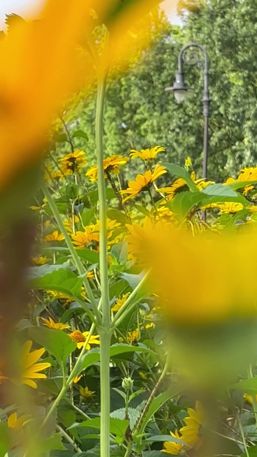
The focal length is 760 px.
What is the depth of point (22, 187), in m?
0.778
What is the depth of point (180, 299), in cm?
73.9
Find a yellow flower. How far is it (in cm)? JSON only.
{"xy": [193, 426], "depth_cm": 103.9}
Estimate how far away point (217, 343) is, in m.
0.744
